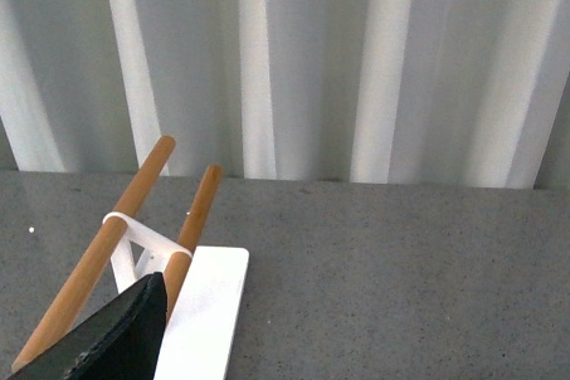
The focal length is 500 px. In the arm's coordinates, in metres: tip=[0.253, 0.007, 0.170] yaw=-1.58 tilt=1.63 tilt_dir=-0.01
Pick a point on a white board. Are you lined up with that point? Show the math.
White board: at (195, 373)
Going straight down, the gripper lands: below the image
Gap right in the image ≈ -0.098 m
Gap up in the image ≈ 0.205 m
Image right, in the arm's axes = (cos(yaw), sin(yaw)) = (cos(-1.58), sin(-1.58)) = (-0.009, -1.000)
Image up, in the arm's axes = (-sin(yaw), cos(yaw)) = (1.000, -0.009)
Move = gap right × image right + gap up × image up = -0.098 × (-0.009, -1.000) + 0.205 × (1.000, -0.009) = (0.206, 0.096) m
Target = tip + move = (0.253, 0.007) + (0.206, 0.096) = (0.459, 0.103) m
Length of the move = √(0.206² + 0.096²) = 0.227 m
Lined up (within 0.02 m)? 0.227 ≥ 0.02, so no
